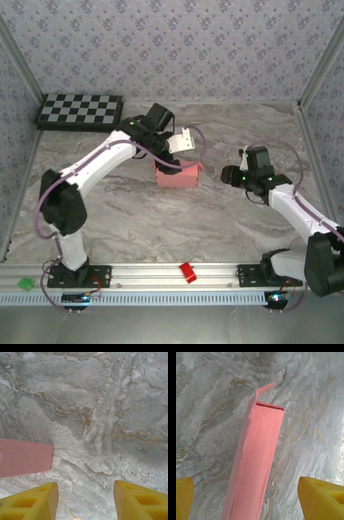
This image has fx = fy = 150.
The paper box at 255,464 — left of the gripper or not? no
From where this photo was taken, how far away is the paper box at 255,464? Roughly 162 millimetres.
